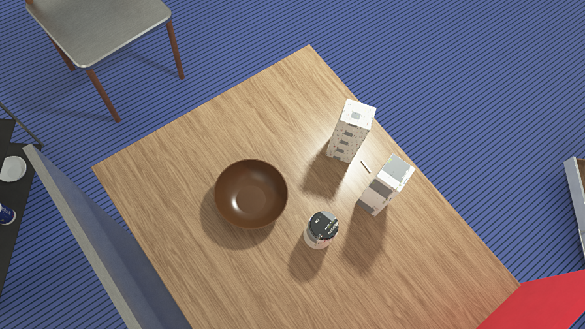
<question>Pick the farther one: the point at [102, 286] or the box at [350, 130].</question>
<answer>It would be the point at [102, 286].</answer>
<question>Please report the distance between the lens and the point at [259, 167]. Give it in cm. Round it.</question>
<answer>Looks like 116 centimeters.</answer>
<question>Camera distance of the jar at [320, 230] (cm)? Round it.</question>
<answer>I'd say 103 centimeters.</answer>
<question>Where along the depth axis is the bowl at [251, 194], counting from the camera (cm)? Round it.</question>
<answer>116 centimeters or so.</answer>
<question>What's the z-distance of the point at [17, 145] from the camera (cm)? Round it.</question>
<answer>It's 196 centimeters away.</answer>
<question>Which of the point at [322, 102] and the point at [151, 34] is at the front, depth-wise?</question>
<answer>The point at [322, 102] is closer.</answer>
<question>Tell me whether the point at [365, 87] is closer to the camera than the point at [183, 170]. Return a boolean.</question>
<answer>False</answer>
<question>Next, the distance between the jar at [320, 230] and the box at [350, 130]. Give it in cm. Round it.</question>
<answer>approx 25 centimeters</answer>
